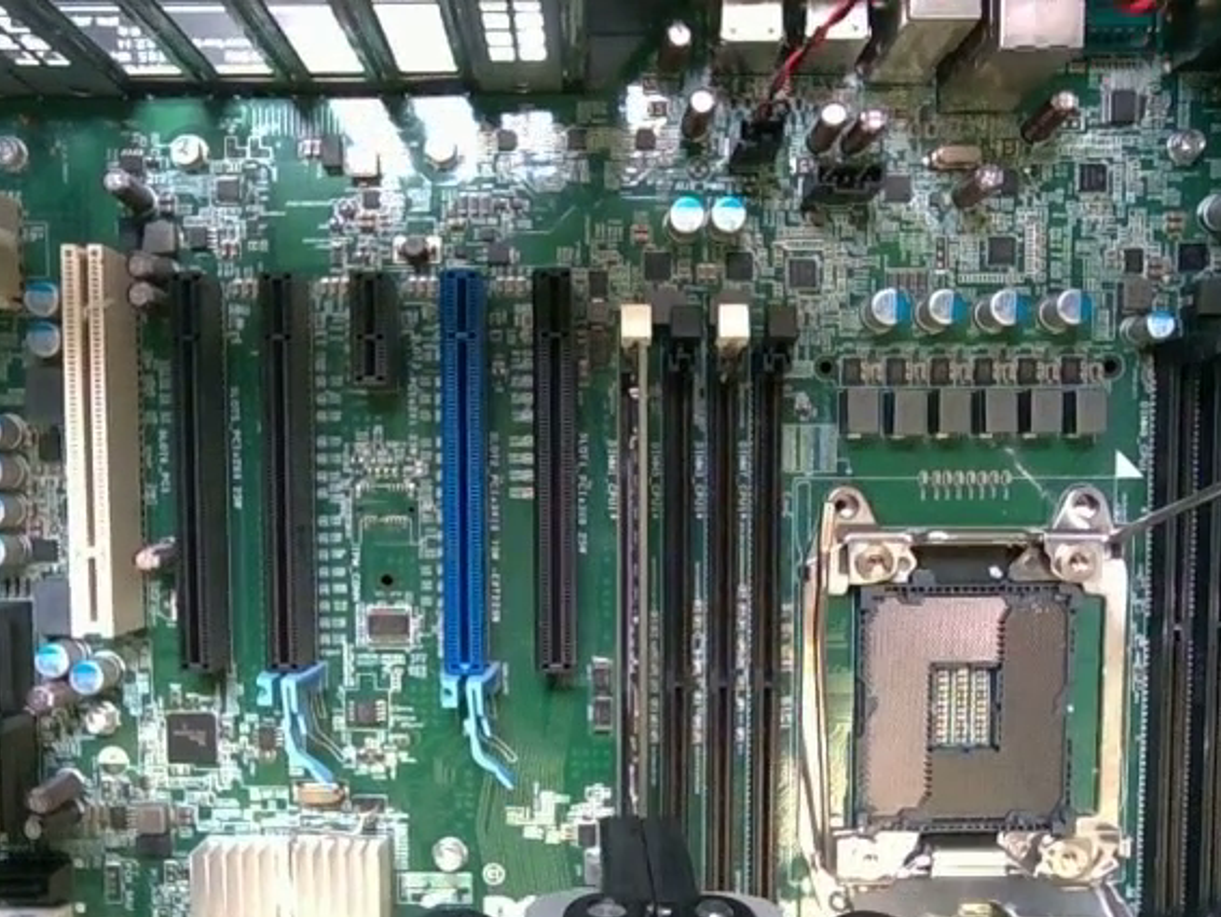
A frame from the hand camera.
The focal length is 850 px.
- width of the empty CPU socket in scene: 0.048 metres
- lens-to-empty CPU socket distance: 0.199 metres
